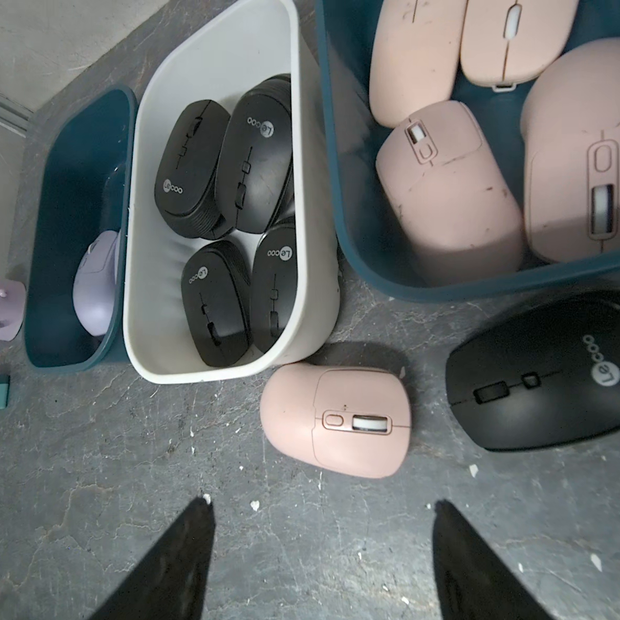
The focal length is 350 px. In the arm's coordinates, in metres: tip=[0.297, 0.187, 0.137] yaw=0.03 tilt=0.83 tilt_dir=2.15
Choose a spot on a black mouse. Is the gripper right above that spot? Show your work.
Black mouse: at (579, 370)
Going straight down, the gripper lands at: (438, 454)
Error right in the image ≈ 0.069 m
Error up in the image ≈ 0.041 m
Image right, in the arm's axes = (cos(yaw), sin(yaw)) = (cos(0.03), sin(0.03)) = (1.000, 0.030)
Image up, in the arm's axes = (-sin(yaw), cos(yaw)) = (-0.030, 1.000)
Move = error right × image right + error up × image up = 0.069 × (1.000, 0.030) + 0.041 × (-0.030, 1.000) = (0.068, 0.043) m
Goal = tip + move = (0.297, 0.187) + (0.068, 0.043) = (0.365, 0.230) m
Distance to move = √(0.068² + 0.043²) = 0.080 m
Lined up (within 0.02 m)? 0.080 ≥ 0.02, so no
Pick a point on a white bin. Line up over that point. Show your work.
White bin: at (247, 46)
Going straight down, the gripper lands at: (438, 454)
Error right in the image ≈ -0.113 m
Error up in the image ≈ 0.274 m
Image right, in the arm's axes = (cos(yaw), sin(yaw)) = (cos(0.03), sin(0.03)) = (1.000, 0.030)
Image up, in the arm's axes = (-sin(yaw), cos(yaw)) = (-0.030, 1.000)
Move = error right × image right + error up × image up = -0.113 × (1.000, 0.030) + 0.274 × (-0.030, 1.000) = (-0.121, 0.271) m
Goal = tip + move = (0.297, 0.187) + (-0.121, 0.271) = (0.176, 0.458) m
Distance to move = √((-0.121)² + 0.271²) = 0.297 m
Lined up to begin with (within 0.02 m)? 0.297 ≥ 0.02, so no
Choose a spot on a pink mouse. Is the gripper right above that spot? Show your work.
Pink mouse: at (335, 413)
Going straight down, the gripper lands at: (438, 454)
Error right in the image ≈ -0.048 m
Error up in the image ≈ 0.021 m
Image right, in the arm's axes = (cos(yaw), sin(yaw)) = (cos(0.03), sin(0.03)) = (1.000, 0.030)
Image up, in the arm's axes = (-sin(yaw), cos(yaw)) = (-0.030, 1.000)
Move = error right × image right + error up × image up = -0.048 × (1.000, 0.030) + 0.021 × (-0.030, 1.000) = (-0.049, 0.020) m
Goal = tip + move = (0.297, 0.187) + (-0.049, 0.020) = (0.248, 0.207) m
Distance to move = √((-0.049)² + 0.020²) = 0.053 m
Lined up (within 0.02 m)? 0.053 ≥ 0.02, so no
